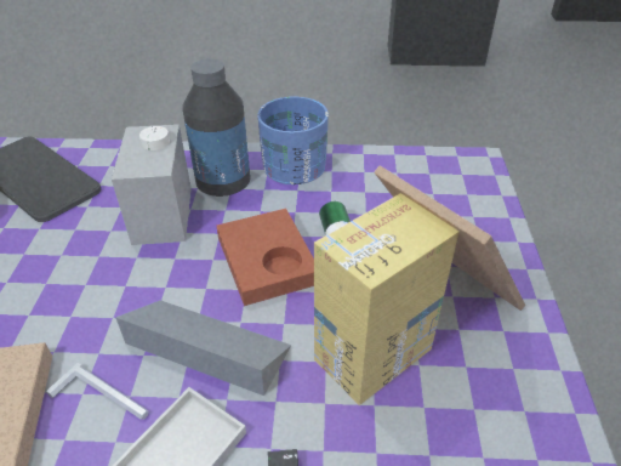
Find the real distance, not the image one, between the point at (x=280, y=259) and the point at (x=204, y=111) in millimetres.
151 millimetres
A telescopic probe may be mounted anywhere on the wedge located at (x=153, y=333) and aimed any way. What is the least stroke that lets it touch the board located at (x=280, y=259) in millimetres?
20 millimetres
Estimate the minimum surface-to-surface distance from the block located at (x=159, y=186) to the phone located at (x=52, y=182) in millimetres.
42 millimetres
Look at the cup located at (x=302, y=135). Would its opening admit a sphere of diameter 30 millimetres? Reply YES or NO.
YES
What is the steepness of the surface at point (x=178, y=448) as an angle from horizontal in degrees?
0 deg
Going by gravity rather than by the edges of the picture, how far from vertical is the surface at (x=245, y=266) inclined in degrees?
90 deg
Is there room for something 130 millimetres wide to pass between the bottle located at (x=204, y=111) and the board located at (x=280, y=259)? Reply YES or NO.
NO
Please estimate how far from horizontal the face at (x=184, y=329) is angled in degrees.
34 deg
